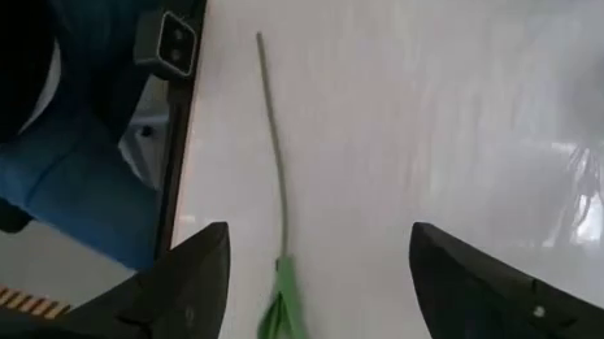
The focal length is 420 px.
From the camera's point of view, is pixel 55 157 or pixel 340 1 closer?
pixel 340 1

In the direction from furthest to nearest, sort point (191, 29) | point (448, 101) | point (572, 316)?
point (191, 29)
point (448, 101)
point (572, 316)

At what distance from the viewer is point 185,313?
0.068 meters

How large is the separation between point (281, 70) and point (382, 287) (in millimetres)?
190

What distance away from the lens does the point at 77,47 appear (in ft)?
1.910

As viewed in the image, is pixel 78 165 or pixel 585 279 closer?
pixel 585 279

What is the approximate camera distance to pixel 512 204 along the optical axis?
28.5cm

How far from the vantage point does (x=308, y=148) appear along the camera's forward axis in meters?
0.335

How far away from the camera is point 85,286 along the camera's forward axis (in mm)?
1254

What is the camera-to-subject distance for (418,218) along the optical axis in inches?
11.86

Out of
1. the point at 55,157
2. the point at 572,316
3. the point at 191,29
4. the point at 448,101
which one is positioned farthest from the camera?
the point at 55,157

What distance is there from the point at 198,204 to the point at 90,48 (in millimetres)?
384

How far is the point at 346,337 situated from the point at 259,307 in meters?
0.070

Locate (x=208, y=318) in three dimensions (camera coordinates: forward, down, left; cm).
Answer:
(8.2, 3.0, 1.9)

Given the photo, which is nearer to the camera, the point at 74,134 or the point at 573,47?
the point at 573,47

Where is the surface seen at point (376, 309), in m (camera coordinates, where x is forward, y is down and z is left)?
(0.300, 0.100, -0.052)

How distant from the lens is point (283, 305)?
0.313 meters

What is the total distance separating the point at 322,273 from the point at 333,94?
139mm

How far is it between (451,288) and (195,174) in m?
0.303

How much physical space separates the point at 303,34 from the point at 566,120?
20.3 cm

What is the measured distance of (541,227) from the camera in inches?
10.93

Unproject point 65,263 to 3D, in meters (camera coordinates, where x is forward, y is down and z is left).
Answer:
(1.292, 0.297, 0.751)

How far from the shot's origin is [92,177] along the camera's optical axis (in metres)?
0.573
